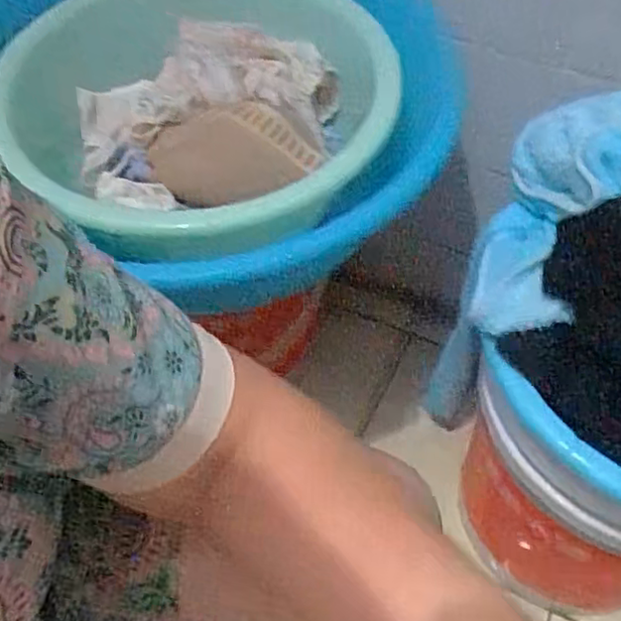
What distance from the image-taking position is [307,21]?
2.217 feet

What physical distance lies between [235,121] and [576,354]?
1.127 ft

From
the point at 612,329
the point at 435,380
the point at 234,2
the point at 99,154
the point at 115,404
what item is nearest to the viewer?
the point at 115,404

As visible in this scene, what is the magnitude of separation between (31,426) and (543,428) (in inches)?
14.54

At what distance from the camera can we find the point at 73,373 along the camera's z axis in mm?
258

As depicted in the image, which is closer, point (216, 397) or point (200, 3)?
point (216, 397)

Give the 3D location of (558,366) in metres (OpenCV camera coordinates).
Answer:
(0.189, 0.043, 0.498)

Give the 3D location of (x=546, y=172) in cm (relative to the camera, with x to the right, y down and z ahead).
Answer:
(19.0, -11.1, 52.7)

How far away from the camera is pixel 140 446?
281 millimetres

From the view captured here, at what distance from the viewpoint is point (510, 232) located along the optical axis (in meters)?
0.56

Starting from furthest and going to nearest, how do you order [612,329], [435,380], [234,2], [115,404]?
[435,380] → [234,2] → [612,329] → [115,404]

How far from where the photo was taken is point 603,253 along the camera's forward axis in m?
0.45

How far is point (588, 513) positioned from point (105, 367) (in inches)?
17.26

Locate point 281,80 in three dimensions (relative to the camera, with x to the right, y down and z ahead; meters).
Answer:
(-0.031, -0.241, 0.686)

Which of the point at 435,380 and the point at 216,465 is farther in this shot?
the point at 435,380

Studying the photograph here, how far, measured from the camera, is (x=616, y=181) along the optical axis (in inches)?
19.10

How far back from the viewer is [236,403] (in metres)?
0.33

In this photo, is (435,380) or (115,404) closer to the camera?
(115,404)

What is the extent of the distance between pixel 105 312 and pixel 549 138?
39.7cm

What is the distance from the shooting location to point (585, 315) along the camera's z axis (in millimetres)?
470

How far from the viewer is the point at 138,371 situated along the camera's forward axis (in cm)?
27.6

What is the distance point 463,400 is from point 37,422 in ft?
2.26

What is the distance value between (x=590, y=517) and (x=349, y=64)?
497 millimetres
